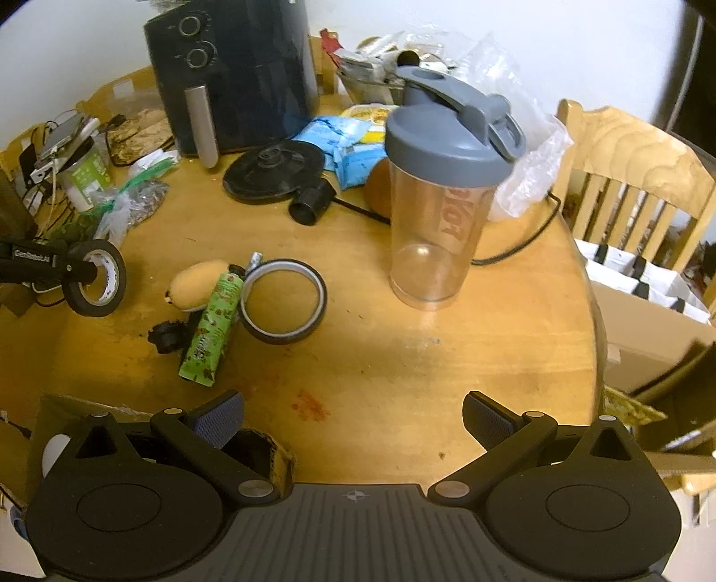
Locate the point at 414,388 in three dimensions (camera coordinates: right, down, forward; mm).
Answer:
(51, 64, 277)

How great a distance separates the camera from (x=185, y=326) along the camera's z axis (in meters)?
0.298

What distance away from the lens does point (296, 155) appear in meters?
0.447

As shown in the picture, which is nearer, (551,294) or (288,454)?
(288,454)

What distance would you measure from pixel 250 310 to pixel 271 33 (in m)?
0.394

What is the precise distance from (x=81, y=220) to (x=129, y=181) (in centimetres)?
10.3

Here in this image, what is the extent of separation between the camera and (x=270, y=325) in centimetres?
31.7

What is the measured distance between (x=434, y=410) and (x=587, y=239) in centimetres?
48.1

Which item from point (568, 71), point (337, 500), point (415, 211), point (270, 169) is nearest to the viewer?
point (337, 500)

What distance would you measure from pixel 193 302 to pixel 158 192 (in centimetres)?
28.5

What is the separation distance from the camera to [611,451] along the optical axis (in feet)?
0.229

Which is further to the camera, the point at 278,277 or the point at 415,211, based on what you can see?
the point at 278,277

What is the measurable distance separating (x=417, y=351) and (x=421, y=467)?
10.3 centimetres

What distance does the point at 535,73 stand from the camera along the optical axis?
0.588 m

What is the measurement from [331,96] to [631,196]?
0.642 meters

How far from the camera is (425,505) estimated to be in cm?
5.1

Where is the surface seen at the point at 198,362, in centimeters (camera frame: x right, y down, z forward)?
(-13.5, 4.3, 26.8)

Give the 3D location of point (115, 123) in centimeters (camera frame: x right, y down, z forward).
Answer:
(-59.8, -47.5, 58.3)

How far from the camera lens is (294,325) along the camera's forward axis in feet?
1.038

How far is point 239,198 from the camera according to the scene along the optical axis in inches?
16.94

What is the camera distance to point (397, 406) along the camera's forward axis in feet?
0.885

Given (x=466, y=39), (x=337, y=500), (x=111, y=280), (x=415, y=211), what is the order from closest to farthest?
1. (x=337, y=500)
2. (x=415, y=211)
3. (x=111, y=280)
4. (x=466, y=39)

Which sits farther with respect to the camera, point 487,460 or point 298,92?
point 298,92
